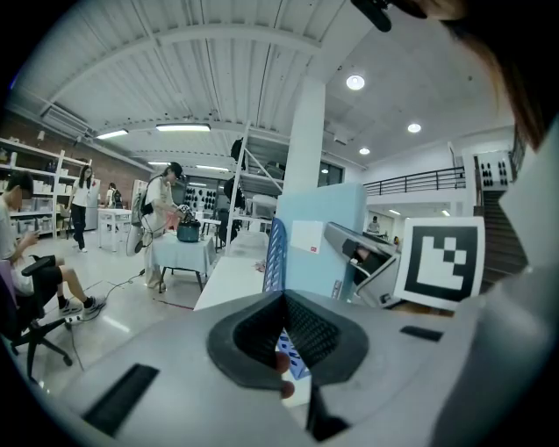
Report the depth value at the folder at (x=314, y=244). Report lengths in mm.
230 mm.
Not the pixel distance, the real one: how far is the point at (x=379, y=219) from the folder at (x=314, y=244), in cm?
761.2 cm.
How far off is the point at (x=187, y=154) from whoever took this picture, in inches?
156.5 in.
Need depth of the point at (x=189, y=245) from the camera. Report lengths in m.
1.277 m.
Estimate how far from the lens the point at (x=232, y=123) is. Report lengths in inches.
91.6 in.
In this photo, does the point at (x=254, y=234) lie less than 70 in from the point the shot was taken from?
Nope.
